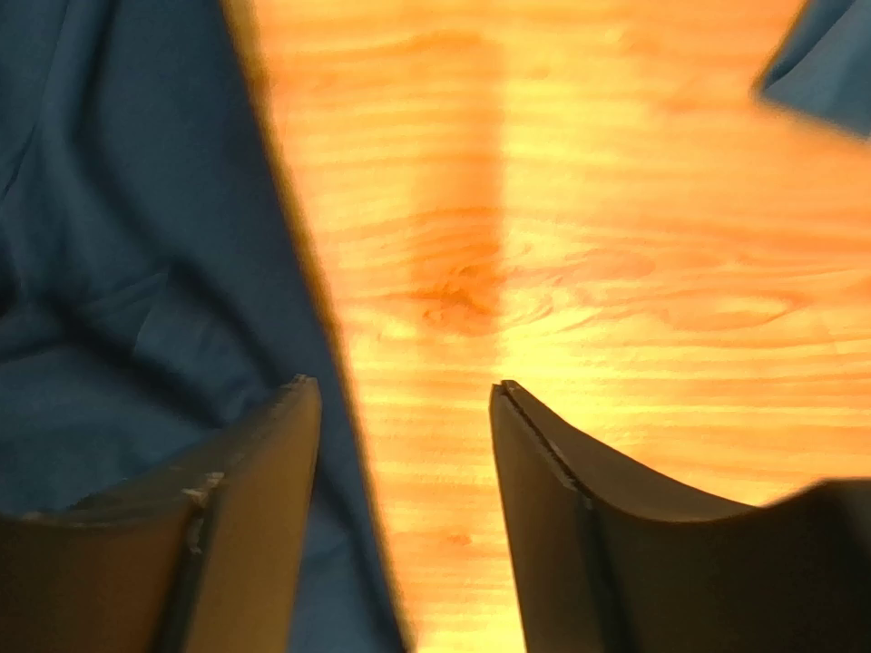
Which way, left or right, should the navy cloth at [73, 318] be dragged across the image to reach the navy fabric at [832, 73]? -> Right
For the navy fabric at [832, 73] to reach the navy cloth at [73, 318], which vertical direction in the image does it need to move? -> Down
